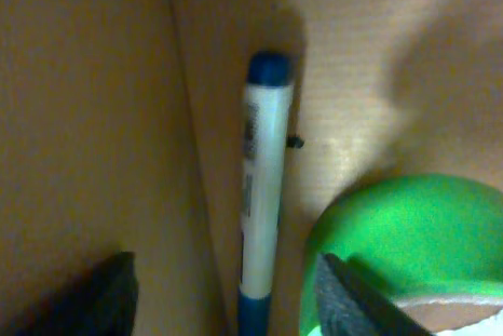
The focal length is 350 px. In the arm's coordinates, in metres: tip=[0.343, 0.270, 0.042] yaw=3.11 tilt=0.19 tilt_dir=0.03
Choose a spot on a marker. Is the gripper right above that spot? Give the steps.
Marker: pixel (268, 86)
Where the gripper would land: (246, 197)
Offset right in the image ≈ 0.006 m
Offset up in the image ≈ 0.040 m
Image right, in the arm's axes = (cos(yaw), sin(yaw)) = (cos(3.11), sin(3.11)) = (-1.000, 0.032)
Image up, in the arm's axes = (-sin(yaw), cos(yaw)) = (-0.032, -1.000)
Move = offset right * image right + offset up * image up = 0.006 * (-1.000, 0.032) + 0.040 * (-0.032, -1.000) = (-0.007, -0.040) m
Goal = tip + move = (0.343, 0.270) + (-0.007, -0.040) = (0.336, 0.230) m
Distance to move = sqrt((-0.007)^2 + (-0.040)^2) = 0.041 m
Lined up (within 0.02 m)? 0.041 >= 0.02, so no
